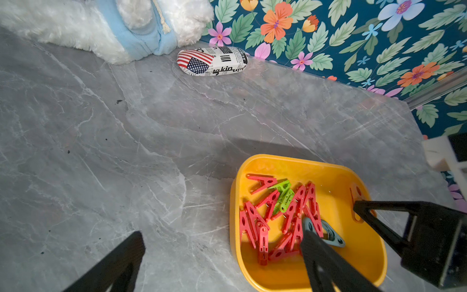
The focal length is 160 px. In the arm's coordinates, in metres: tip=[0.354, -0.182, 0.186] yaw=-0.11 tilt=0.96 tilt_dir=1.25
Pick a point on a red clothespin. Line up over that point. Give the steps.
Red clothespin: at (266, 181)
Spot straight below the gripper: (192, 235)
Offset right in the picture ≈ 0.122 m
Offset up in the picture ≈ 0.080 m
Picture right, in the arm's axes = (cos(yaw), sin(yaw)) = (cos(-0.11), sin(-0.11)) = (0.994, -0.110)
Picture up, in the arm's axes = (-sin(yaw), cos(yaw)) = (0.110, 0.994)
Move = offset right · picture right + offset up · picture up = 0.122 · (0.994, -0.110) + 0.080 · (0.110, 0.994) = (0.130, 0.066) m
New position = tip + move = (0.354, -0.182) + (0.130, 0.066) = (0.484, -0.116) m
Length of the move = √(0.130² + 0.066²) = 0.146 m
Lined up to begin with (within 0.02 m)? 0.146 ≥ 0.02, so no
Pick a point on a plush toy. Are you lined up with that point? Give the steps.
Plush toy: at (125, 29)
Spot straight below the gripper: (192, 235)
Offset right in the picture ≈ -0.136 m
Offset up in the picture ≈ 0.266 m
Picture right, in the arm's axes = (cos(yaw), sin(yaw)) = (cos(-0.11), sin(-0.11)) = (0.994, -0.110)
Picture up, in the arm's axes = (-sin(yaw), cos(yaw)) = (0.110, 0.994)
Move = offset right · picture right + offset up · picture up = -0.136 · (0.994, -0.110) + 0.266 · (0.110, 0.994) = (-0.106, 0.279) m
New position = tip + move = (0.354, -0.182) + (-0.106, 0.279) = (0.248, 0.097) m
Length of the move = √((-0.106)² + 0.279²) = 0.298 m
Lined up (within 0.02 m)? 0.298 ≥ 0.02, so no
